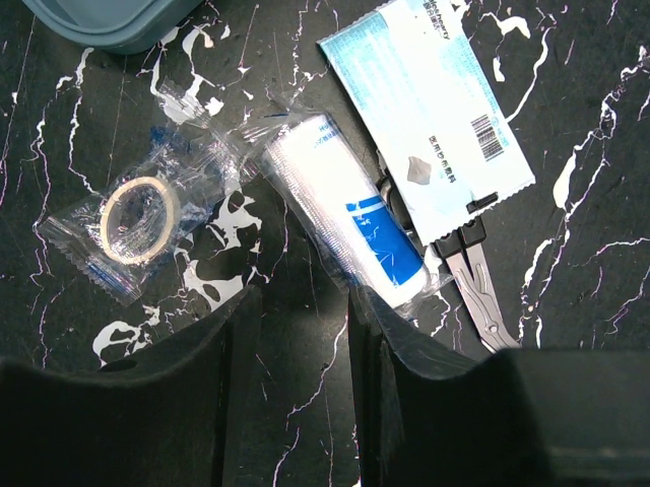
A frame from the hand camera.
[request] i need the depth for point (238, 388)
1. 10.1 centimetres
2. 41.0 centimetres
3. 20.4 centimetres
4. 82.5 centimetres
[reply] 1
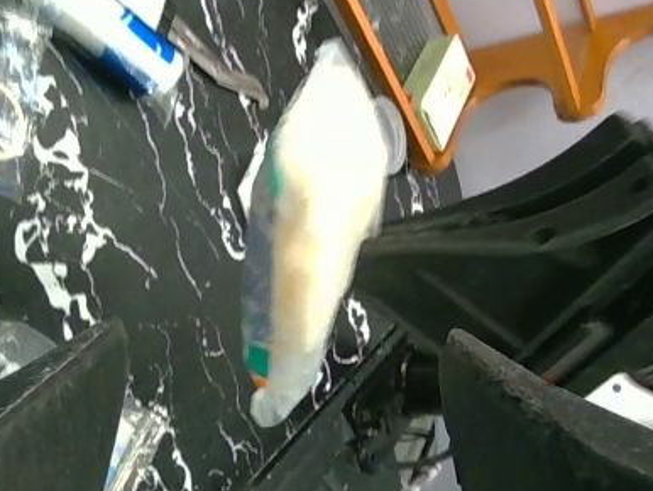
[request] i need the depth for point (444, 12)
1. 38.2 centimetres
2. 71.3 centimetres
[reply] 2
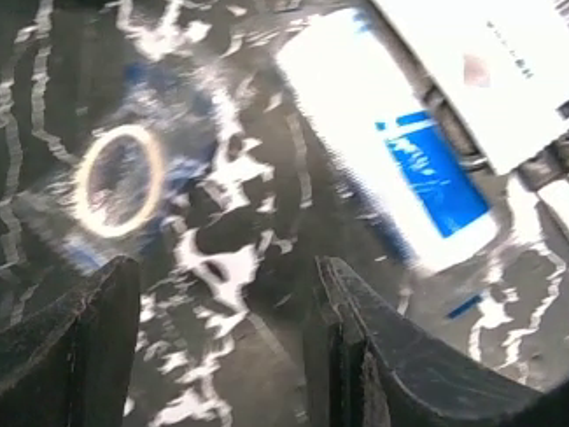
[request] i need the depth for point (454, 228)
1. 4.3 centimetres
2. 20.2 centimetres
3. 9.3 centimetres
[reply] 2
